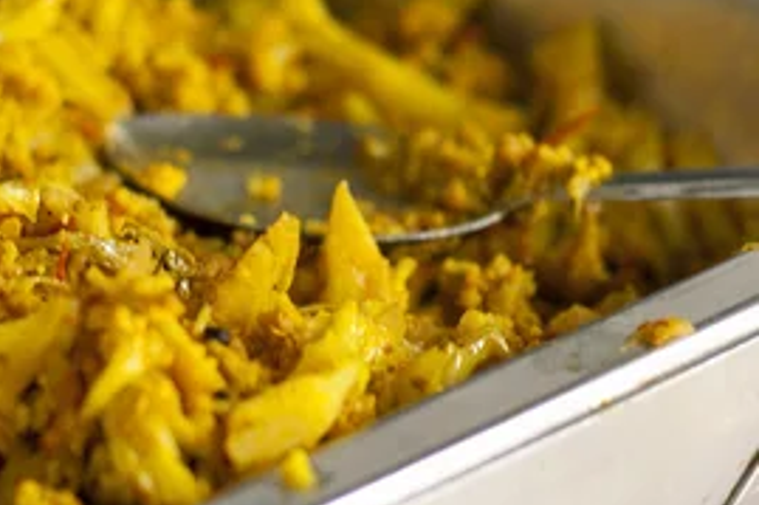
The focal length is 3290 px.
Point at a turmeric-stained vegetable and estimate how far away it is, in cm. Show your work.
Position in the image: (385, 69)
Endpoints: (283, 4), (506, 131)
Size in pixels = sqrt((506 - 283)^2 + (131 - 4)^2) = 257 px
Physical size ≈ 5.5 cm
Depth = focal length * physical size / size in pixels = 3290 * 5.5 / 257 = 70.4 cm
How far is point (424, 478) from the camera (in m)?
0.534
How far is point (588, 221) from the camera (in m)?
0.651
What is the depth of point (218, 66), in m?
0.711
